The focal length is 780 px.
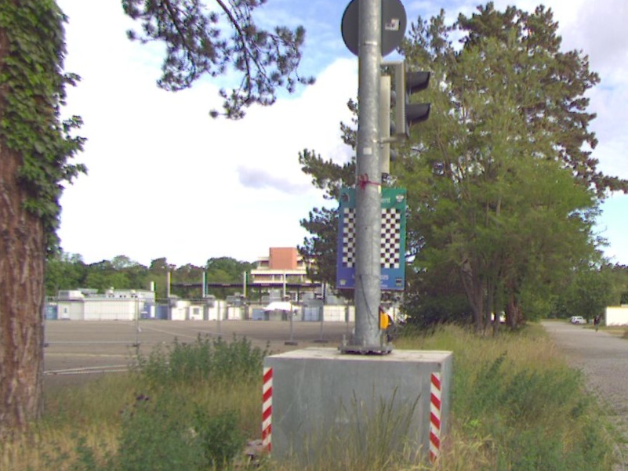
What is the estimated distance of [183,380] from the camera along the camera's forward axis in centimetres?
1001

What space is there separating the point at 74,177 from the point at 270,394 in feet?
9.38

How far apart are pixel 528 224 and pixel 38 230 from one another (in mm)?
28253

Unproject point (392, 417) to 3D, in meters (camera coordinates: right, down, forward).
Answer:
(0.58, 1.30, 5.67)

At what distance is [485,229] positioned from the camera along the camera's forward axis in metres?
33.1

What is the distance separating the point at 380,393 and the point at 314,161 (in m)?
41.7

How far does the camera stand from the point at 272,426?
5962mm

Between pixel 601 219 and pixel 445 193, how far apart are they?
8.02 meters

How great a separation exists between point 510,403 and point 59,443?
14.1ft

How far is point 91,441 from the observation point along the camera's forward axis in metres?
6.47

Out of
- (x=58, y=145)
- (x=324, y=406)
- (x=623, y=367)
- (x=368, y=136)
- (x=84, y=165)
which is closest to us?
(x=324, y=406)

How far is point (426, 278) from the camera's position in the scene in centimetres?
3790

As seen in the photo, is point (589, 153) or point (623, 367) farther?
point (589, 153)

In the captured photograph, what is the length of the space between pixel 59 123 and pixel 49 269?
1.28 m

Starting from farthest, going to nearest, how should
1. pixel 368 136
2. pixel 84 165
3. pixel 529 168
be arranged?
pixel 529 168
pixel 84 165
pixel 368 136

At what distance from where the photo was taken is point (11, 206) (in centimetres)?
688

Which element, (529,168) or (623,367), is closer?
(623,367)

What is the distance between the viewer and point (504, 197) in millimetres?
34337

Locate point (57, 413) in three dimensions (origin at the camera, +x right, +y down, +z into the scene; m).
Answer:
(-2.51, 1.70, 7.84)

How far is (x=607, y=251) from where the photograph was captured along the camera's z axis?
110 ft

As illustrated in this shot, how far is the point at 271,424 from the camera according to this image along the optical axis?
5974 millimetres

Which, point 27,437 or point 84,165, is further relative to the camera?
point 84,165

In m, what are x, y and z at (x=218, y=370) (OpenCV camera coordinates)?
(-1.21, 1.68, 10.10)
